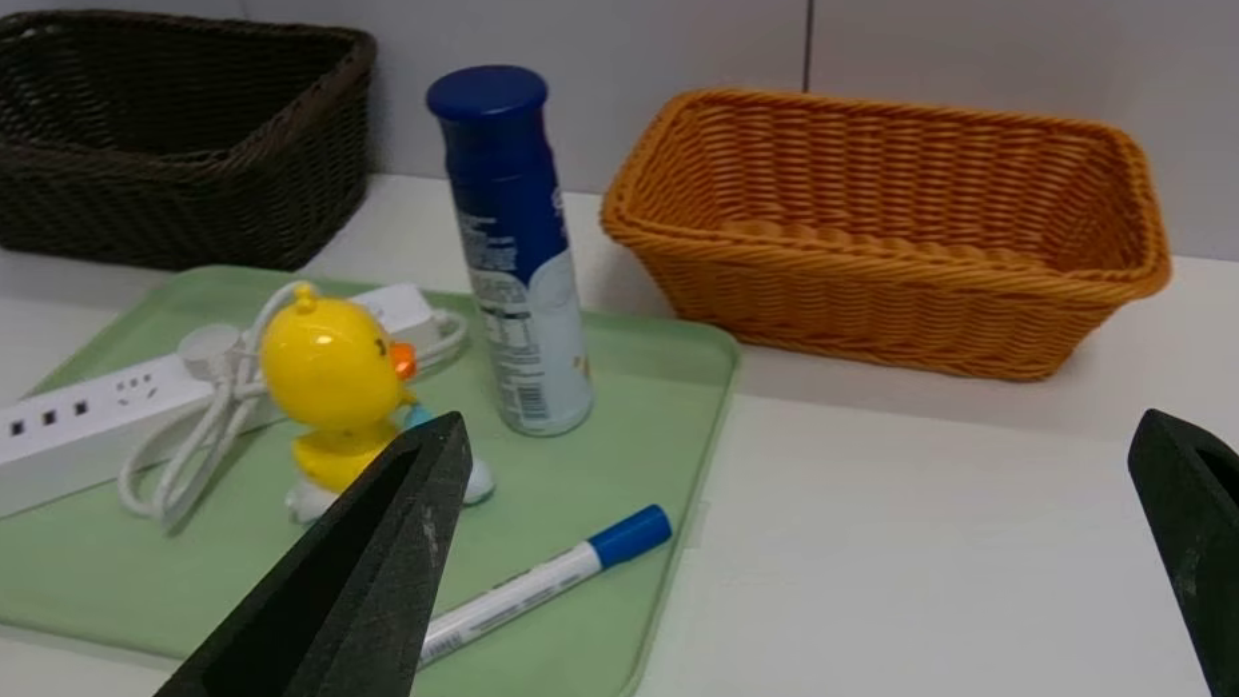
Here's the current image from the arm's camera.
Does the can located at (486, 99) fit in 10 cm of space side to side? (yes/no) yes
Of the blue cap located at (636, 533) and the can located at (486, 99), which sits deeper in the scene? The blue cap is the farther one.
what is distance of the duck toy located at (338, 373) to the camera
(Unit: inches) It's 13.4 in away.
